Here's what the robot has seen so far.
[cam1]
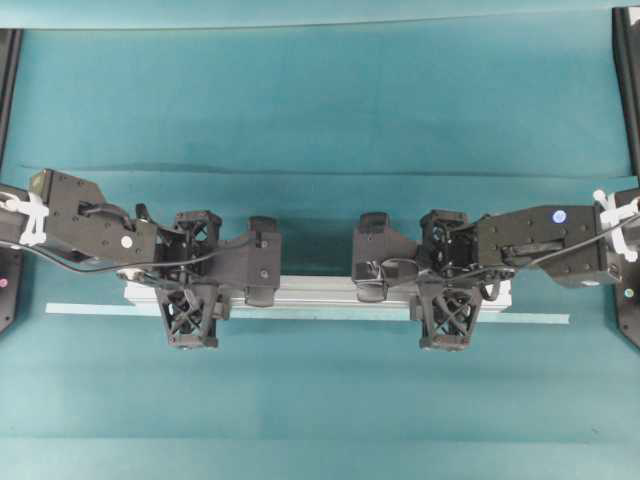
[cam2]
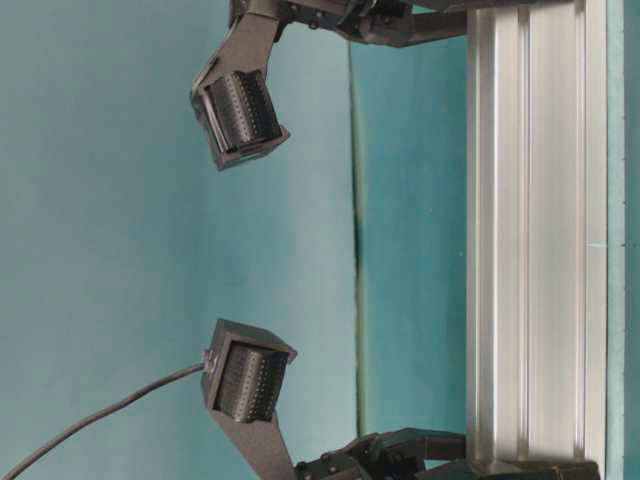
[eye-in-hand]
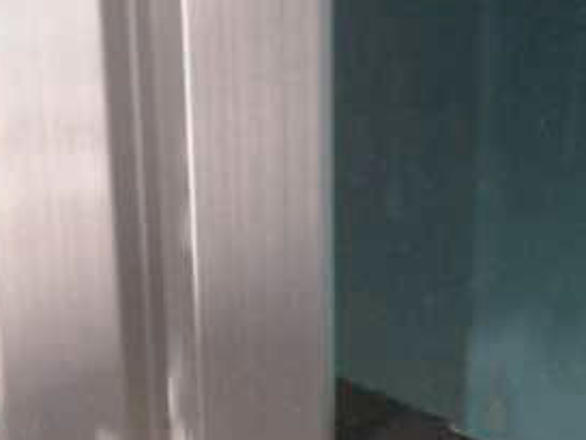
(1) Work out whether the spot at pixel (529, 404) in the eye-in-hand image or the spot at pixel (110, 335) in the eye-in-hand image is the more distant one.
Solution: the spot at pixel (529, 404) in the eye-in-hand image
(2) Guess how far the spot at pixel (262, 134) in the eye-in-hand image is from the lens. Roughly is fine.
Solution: 0.11 m
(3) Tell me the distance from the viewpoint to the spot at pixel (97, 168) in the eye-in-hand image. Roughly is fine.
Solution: 0.11 m
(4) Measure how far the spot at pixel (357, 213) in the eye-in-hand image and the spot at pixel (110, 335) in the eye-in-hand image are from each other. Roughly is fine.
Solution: 0.06 m
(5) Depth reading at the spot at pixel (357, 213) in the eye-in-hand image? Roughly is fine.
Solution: 0.17 m
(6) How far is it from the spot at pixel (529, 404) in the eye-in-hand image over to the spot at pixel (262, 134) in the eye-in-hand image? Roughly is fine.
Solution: 0.08 m
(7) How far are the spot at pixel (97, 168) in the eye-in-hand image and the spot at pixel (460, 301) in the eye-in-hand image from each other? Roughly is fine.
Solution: 0.07 m
